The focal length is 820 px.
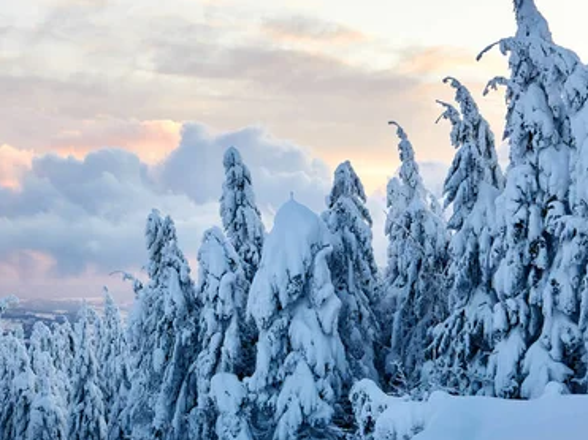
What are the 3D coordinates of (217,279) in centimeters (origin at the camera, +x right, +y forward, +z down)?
(-299, 3207, 234)

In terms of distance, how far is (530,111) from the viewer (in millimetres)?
26195

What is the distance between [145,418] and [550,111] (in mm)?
23486

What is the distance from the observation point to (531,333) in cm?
2573

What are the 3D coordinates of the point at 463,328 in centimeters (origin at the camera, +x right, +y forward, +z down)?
(556, 2719, 357)

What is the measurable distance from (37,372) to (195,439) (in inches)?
860

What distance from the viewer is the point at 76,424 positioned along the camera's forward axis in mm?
49288

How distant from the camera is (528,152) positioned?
26.6 m

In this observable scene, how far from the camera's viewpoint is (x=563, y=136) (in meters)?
26.7

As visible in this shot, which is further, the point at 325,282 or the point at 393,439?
the point at 325,282

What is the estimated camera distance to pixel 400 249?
36760 millimetres

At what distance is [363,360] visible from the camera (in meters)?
30.9

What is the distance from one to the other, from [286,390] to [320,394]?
1178mm

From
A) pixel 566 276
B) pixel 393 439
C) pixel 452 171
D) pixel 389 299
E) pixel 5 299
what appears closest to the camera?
pixel 393 439

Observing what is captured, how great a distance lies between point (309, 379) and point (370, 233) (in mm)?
7701

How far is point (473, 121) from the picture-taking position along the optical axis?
31062mm

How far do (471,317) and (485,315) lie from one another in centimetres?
70

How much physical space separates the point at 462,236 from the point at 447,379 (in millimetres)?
4790

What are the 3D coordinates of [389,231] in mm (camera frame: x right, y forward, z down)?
(4422, 38512, 559)

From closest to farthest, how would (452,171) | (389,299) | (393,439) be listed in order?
(393,439) → (452,171) → (389,299)

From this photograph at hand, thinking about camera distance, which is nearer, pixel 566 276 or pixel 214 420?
pixel 566 276

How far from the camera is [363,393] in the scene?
75.1ft
